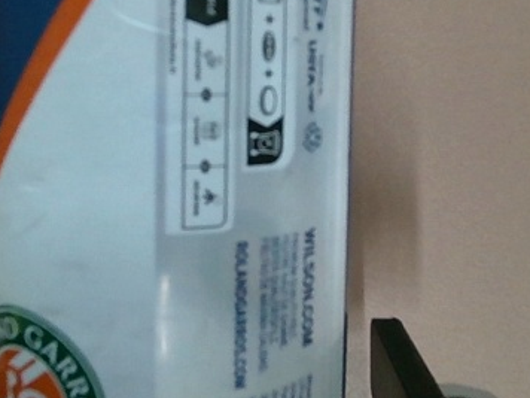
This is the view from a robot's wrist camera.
pointing at the can near column 164, row 137: required horizontal and vertical move
Give it in inches. -> 0.0 inches left; 2.6 inches up
From the camera, how far is the can near column 164, row 137? Give it in inches. -> approx. 3.3 inches
